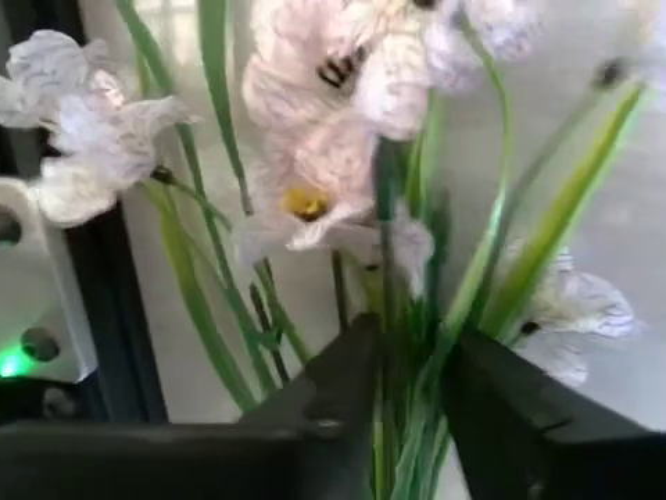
1. In terms of distance to the camera, which is greater: the spot at pixel (21, 336) or the spot at pixel (566, 178)? Answer in a sentence.
It's the spot at pixel (21, 336).
2. How far away does the spot at pixel (451, 329) sit from the point where this was shot (centimeters)? Tell me briefly.
Looks like 8.6 cm.
3. The spot at pixel (622, 210) is less than 4.4 cm from camera, true?
No
4. Find the depth of the spot at pixel (466, 352). In centimeters, please. Tell me briefly.
Maybe 7.9 cm.
